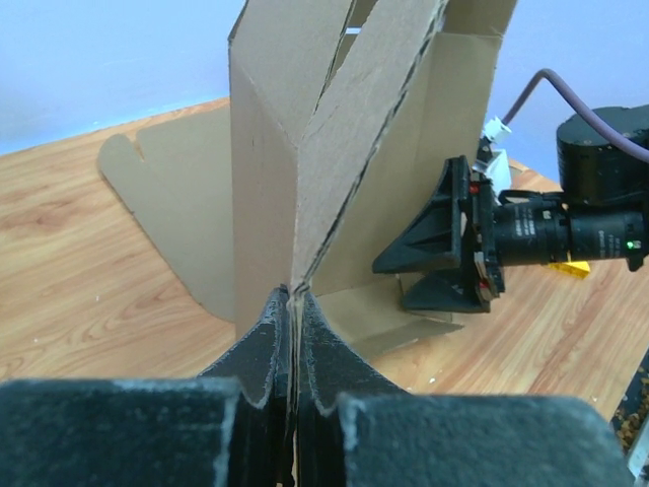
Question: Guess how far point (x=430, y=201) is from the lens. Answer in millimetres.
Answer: about 391 millimetres

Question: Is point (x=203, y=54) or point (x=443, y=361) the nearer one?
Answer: point (x=443, y=361)

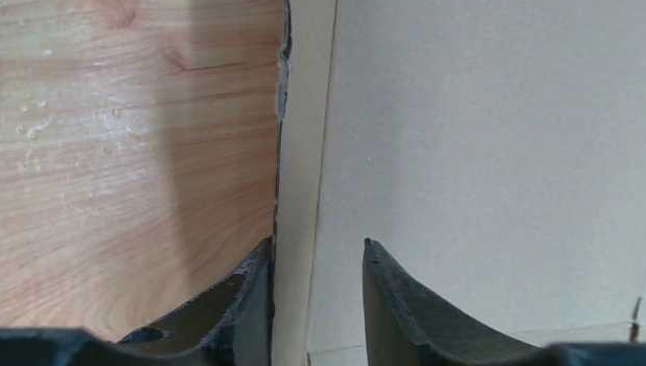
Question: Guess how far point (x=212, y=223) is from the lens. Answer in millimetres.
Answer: about 167 millimetres

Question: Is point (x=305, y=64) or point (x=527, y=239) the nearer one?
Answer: point (x=305, y=64)

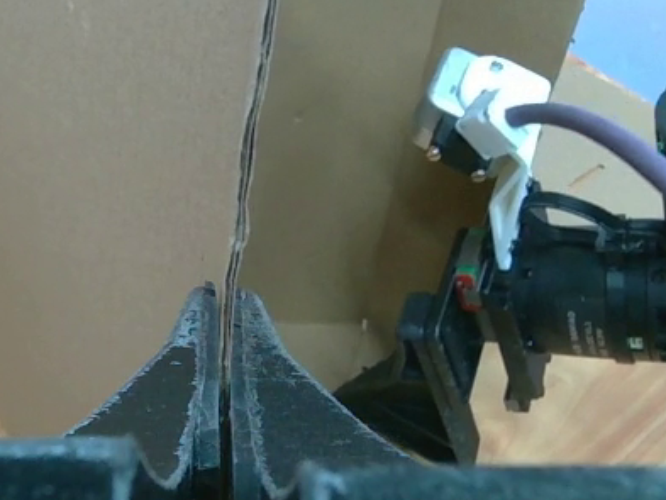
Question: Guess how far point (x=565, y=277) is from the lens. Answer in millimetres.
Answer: about 304 millimetres

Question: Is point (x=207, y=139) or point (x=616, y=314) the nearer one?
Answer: point (x=207, y=139)

